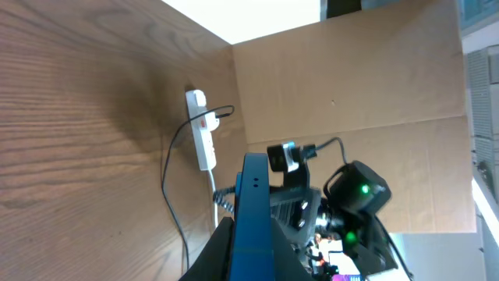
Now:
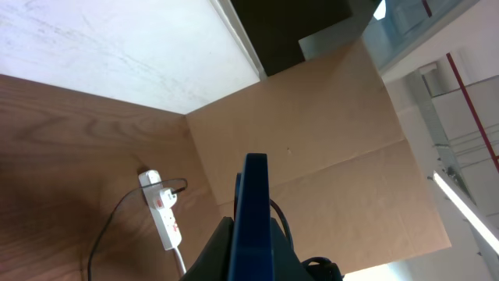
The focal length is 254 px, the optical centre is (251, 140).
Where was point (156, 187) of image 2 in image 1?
[201, 108]
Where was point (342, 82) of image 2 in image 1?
[413, 38]
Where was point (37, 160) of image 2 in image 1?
[102, 47]
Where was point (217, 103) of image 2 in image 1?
[268, 38]
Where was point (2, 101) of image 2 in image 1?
out of view
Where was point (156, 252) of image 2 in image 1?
[192, 169]
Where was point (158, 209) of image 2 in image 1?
[200, 129]
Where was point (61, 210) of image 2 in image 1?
[119, 103]
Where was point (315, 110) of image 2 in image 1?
[373, 65]
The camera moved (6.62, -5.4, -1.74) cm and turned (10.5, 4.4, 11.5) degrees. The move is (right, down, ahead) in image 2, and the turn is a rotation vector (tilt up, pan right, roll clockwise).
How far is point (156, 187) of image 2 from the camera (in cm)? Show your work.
Match in image 1: (201, 108)
Lens distortion: small
Without the rotation = (201, 108) rotated by (-10.5, -4.4, -11.5) degrees = (180, 167)
Disparity in x = 180 − 156 = 24 px
Pixels from centre = 180 − 251 = -71 px
Depth = (focal length × move right − pixels from centre × move ahead) / disparity = (254 × 6.62 − (-71) × (-1.74)) / 24 = (1681.48 − 123.54) / 24 = 1557.94 / 24 = 64.9 cm
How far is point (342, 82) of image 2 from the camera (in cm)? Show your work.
Match in image 1: (413, 38)
Lens distortion: small
Without the rotation = (413, 38) rotated by (-10.5, -4.4, -11.5) degrees = (362, 67)
Disparity in x = 362 − 342 = 20 px
Pixels from centre = 362 − 251 = 111 px
Depth = (focal length × move right − pixels from centre × move ahead) / disparity = (254 × 6.62 − 111 × (-1.74)) / 20 = (1681.48 − (-193.14)) / 20 = 1874.62 / 20 = 93.7 cm
